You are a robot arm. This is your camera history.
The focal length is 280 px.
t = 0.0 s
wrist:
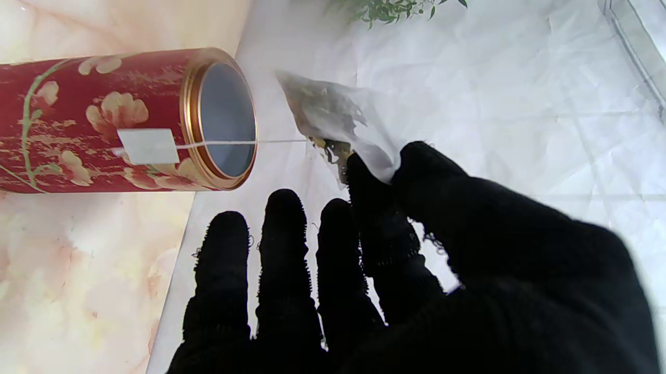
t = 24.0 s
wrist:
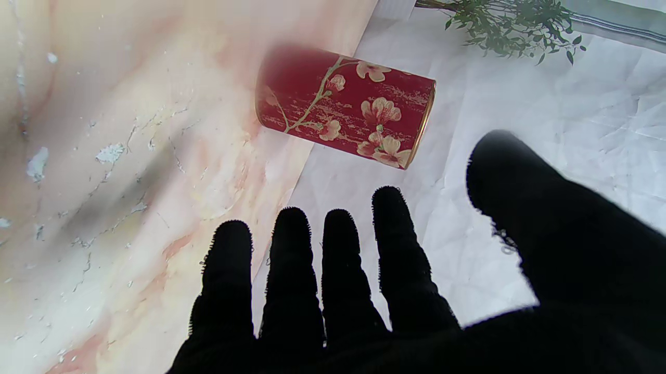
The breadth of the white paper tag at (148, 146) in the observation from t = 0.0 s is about 2.2 centimetres.
